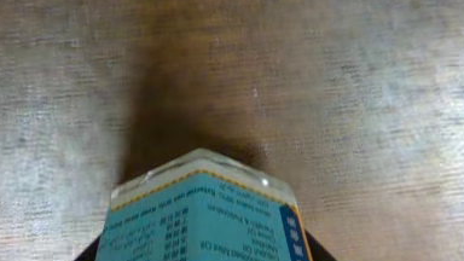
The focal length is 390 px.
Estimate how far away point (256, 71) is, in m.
0.081
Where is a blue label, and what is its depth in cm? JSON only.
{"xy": [202, 237], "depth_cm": 6.7}
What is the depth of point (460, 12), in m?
0.074
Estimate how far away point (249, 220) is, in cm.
7.4
